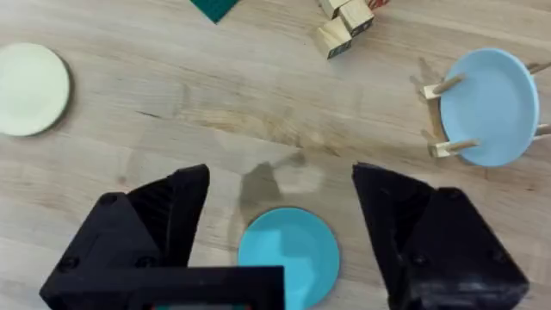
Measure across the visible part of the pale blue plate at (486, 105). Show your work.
Physical size ≈ 11.0 cm
Edge pixels: (489, 48), (489, 166)
Apparent size = 166 − 48 = 118 px
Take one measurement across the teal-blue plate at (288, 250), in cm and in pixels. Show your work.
Physical size ≈ 11.5 cm
Edge pixels: (255, 219), (330, 290)
Apparent size = √((330 − 255)² + (290 − 219)²) = 103 px
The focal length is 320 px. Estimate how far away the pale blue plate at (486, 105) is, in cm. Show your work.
Depth = focal length × physical size / apparent size = 320 × 11.0 / 118 = 29.8 cm
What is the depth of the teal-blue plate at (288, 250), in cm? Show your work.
Depth = focal length × physical size / apparent size = 320 × 11.5 / 103 = 35.7 cm
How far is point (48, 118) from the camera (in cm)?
38.3
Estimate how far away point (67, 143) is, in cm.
38.3
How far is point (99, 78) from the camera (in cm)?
38.8
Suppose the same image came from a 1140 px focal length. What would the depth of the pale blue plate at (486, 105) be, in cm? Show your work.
Depth = focal length × physical size / apparent size = 1140 × 11.0 / 118 = 106.3 cm
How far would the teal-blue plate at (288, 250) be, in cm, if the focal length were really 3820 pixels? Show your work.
Depth = focal length × physical size / apparent size = 3820 × 11.5 / 103 = 426.5 cm
